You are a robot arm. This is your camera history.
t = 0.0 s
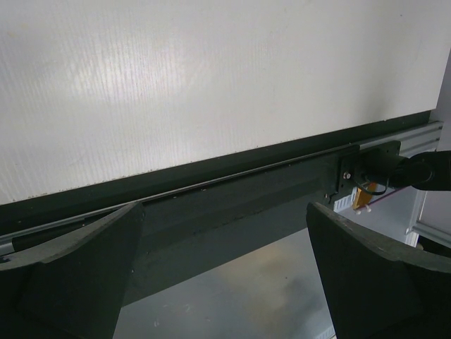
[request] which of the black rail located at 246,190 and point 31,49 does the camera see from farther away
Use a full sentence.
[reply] Comparing the black rail located at 246,190 with point 31,49, the object at greater depth is the black rail located at 246,190.
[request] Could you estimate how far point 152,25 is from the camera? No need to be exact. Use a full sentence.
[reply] The depth of point 152,25 is 267 millimeters.
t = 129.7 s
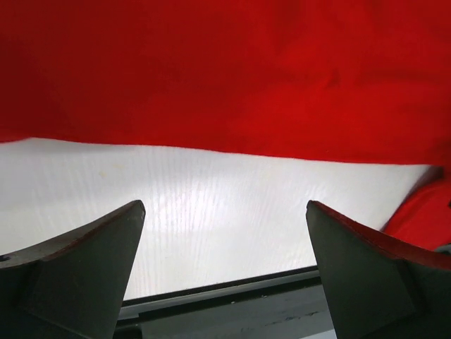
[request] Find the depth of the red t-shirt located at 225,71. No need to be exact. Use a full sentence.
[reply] Looking through the camera, the red t-shirt located at 225,71 is about 163 millimeters away.
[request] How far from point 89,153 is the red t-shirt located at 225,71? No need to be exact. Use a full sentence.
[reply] Taking depth into account, the red t-shirt located at 225,71 and point 89,153 are 96 millimeters apart.
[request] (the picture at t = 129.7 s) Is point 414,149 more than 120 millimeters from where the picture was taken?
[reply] Yes.
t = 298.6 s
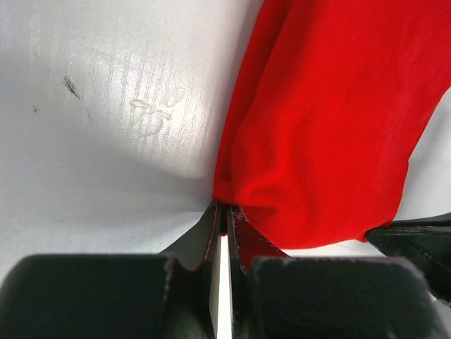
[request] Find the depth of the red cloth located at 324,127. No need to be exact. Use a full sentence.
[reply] The photo places the red cloth located at 324,127 at a depth of 165 millimeters.
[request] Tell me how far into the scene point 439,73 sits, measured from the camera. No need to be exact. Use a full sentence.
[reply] Point 439,73 is at a depth of 228 millimeters.
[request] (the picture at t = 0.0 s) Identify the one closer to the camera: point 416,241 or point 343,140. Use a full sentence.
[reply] Point 416,241 and point 343,140 differ in depth, and the closer of them is point 343,140.
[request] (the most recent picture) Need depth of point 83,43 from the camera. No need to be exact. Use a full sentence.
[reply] As far as I can tell, point 83,43 is 94 millimeters from the camera.
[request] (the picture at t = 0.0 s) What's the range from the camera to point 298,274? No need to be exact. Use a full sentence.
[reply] The range from the camera to point 298,274 is 531 millimeters.
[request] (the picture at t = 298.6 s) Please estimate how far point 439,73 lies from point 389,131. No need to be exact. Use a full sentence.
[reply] From point 439,73 to point 389,131 it is 74 millimeters.
